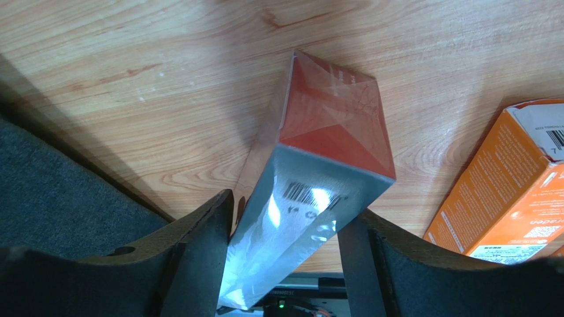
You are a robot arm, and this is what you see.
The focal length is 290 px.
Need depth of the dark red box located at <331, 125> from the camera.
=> 0.093m
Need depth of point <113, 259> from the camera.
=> 0.060m
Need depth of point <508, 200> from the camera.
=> 0.123m
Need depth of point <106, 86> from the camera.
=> 0.148m
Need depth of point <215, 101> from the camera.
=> 0.146m
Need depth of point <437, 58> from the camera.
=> 0.114m
